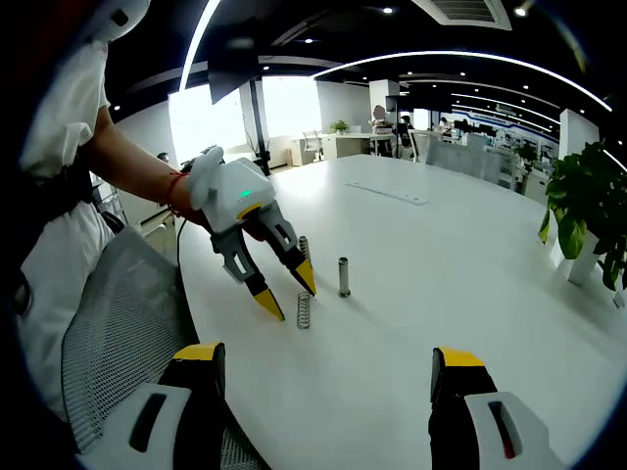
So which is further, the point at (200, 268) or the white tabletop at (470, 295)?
The point at (200, 268)
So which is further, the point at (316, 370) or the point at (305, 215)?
The point at (305, 215)
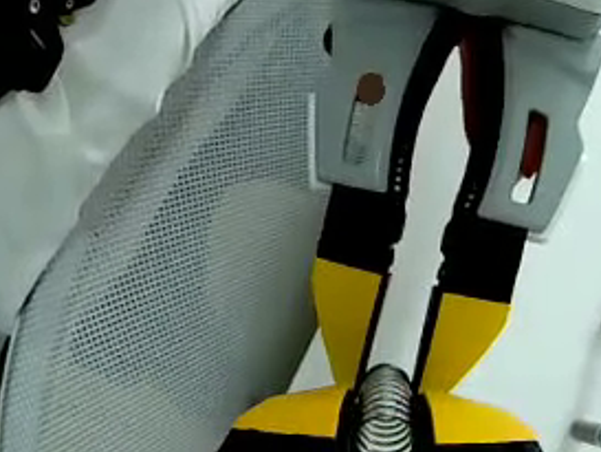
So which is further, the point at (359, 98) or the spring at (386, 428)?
The point at (359, 98)
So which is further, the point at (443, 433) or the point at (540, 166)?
The point at (540, 166)
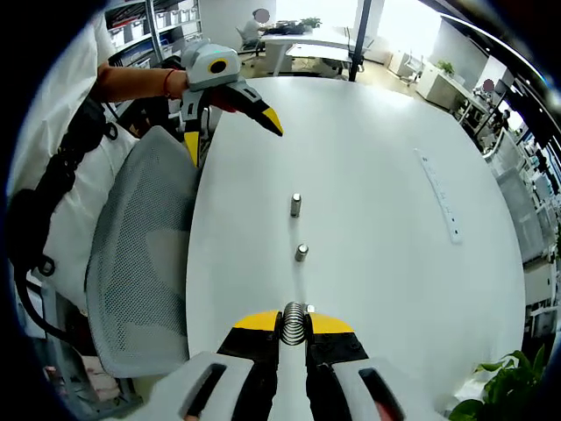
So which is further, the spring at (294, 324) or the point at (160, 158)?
The point at (160, 158)
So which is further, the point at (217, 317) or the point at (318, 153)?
The point at (318, 153)
